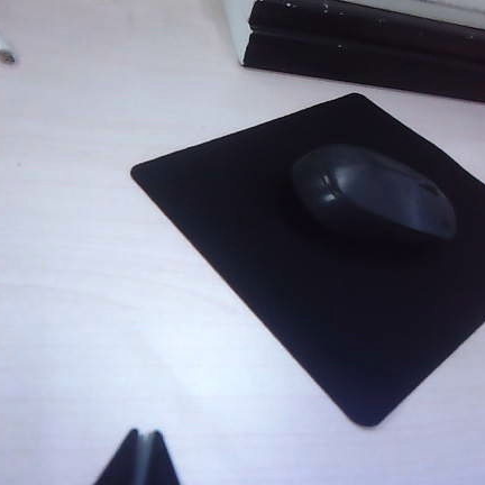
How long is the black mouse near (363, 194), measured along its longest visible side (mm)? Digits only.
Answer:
96
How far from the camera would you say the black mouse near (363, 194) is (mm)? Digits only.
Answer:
264
